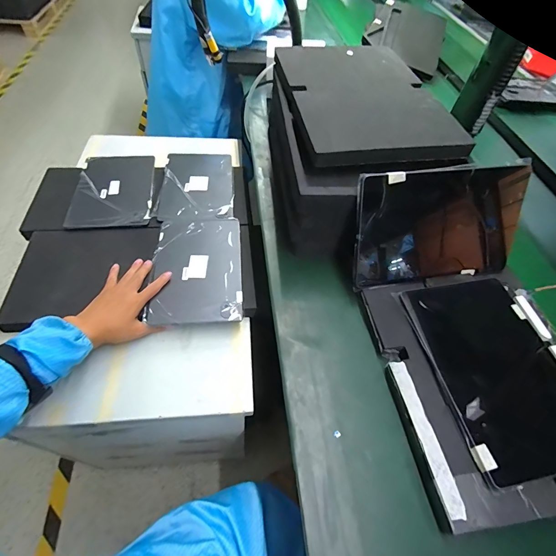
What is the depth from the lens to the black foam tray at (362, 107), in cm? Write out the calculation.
Edges: (300, 150), (472, 138)
Actual size parallel to the image plane ≈ 31.9 cm
Apparent size = √((472 − 300)² + (150 − 138)²) = 172 px
Focal length ≈ 320 px
Distance = focal length × actual size / apparent size = 320 × 31.9 / 172 = 59.3 cm
